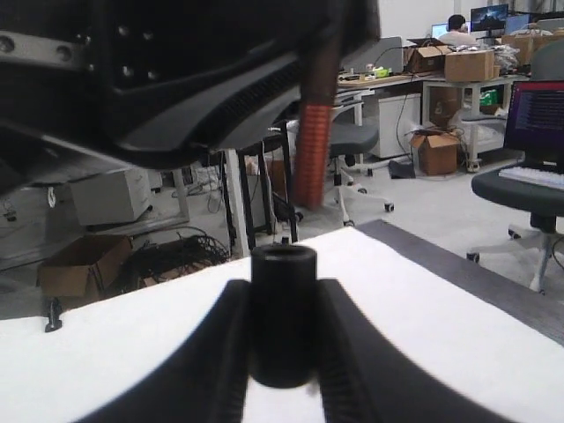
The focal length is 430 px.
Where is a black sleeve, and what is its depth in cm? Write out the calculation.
Pixel: (283, 313)
Edge pixels: (284, 244), (284, 388)
Apparent size = 388 - 244 = 144 px
Real size ≈ 3.5 cm
Distance = focal length · real size / apparent size = 430 · 3.5 / 144 = 10.5 cm
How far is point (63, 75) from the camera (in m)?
0.129
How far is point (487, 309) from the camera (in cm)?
54.9
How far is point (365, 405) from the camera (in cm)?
6.4
